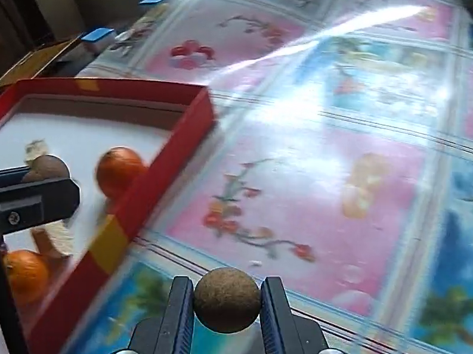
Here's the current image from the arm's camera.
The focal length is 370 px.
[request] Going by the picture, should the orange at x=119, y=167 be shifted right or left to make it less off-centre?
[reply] Right.
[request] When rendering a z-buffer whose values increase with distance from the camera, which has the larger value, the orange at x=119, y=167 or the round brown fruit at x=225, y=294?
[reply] The orange.
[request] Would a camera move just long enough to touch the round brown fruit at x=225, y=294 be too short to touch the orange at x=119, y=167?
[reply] Yes.
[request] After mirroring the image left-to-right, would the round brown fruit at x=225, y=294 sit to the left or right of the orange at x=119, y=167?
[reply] Left.
